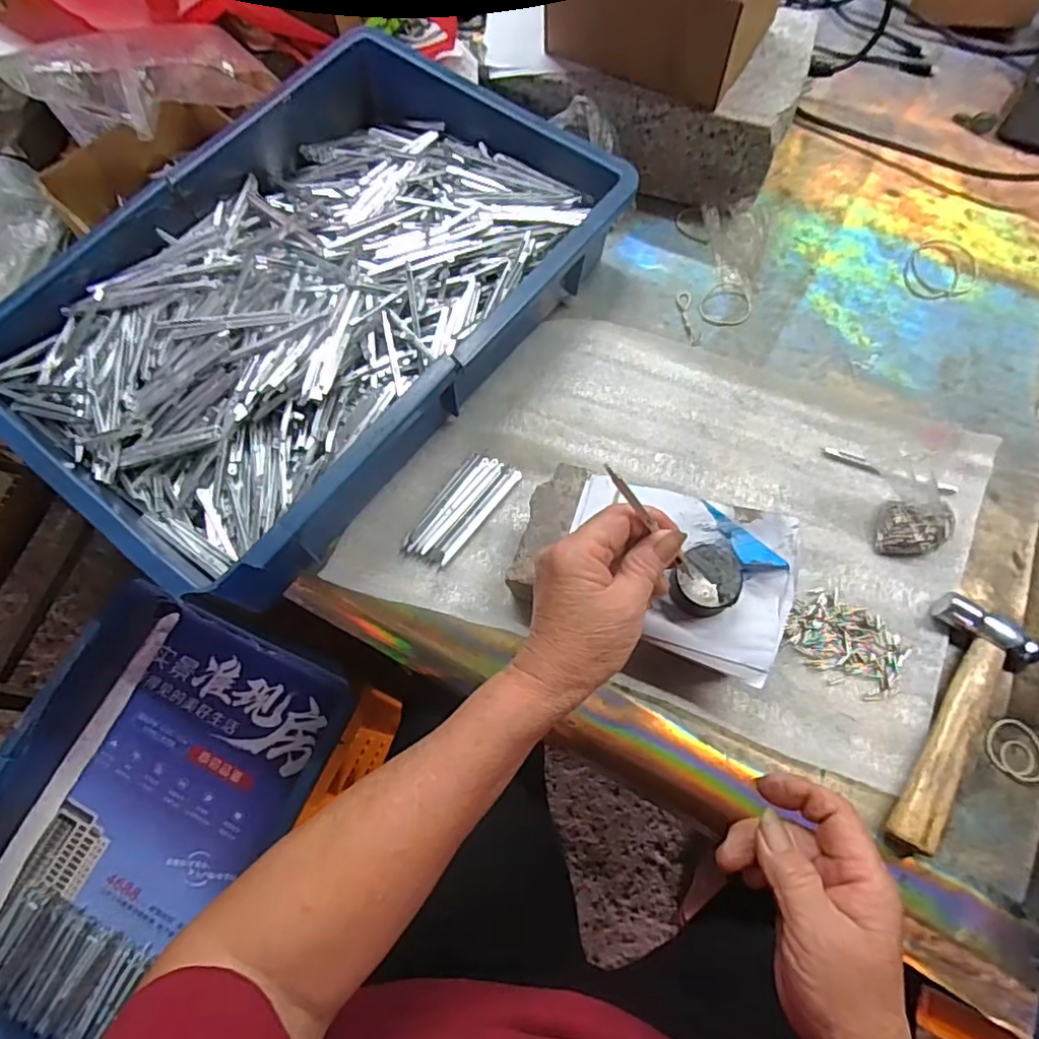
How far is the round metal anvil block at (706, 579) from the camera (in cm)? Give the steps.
Edge pixels: (706, 542), (706, 618)
Actual size across the view ~ 4.5 cm
Apparent size = 618 - 542 = 76 px
Focal length ~ 600 px
Distance from the camera = focal length * actual size / apparent size = 600 * 4.5 / 76 = 35.5 cm
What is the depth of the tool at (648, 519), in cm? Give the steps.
Edge pixels: (606, 465), (691, 576)
Actual size across the view ~ 7.4 cm
Apparent size = sqrt((691 - 606)**2 + (576 - 465)**2) = 140 px
Distance from the camera = focal length * actual size / apparent size = 600 * 7.4 / 140 = 31.7 cm
